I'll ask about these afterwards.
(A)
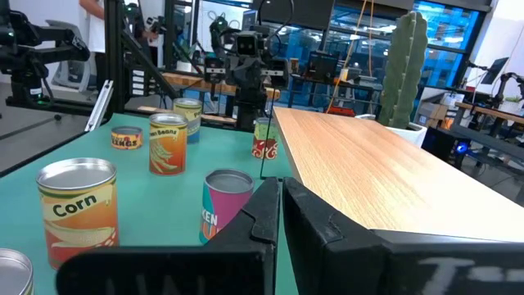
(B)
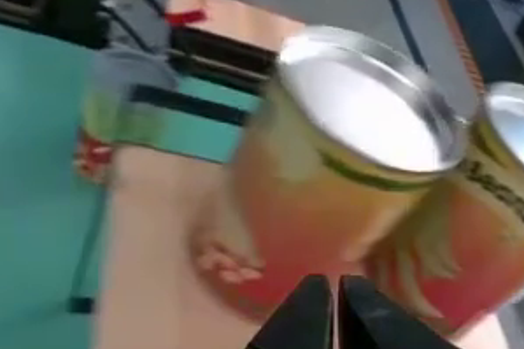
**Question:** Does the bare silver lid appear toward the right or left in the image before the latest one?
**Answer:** Left

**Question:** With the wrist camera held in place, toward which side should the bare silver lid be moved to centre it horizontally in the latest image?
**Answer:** Left

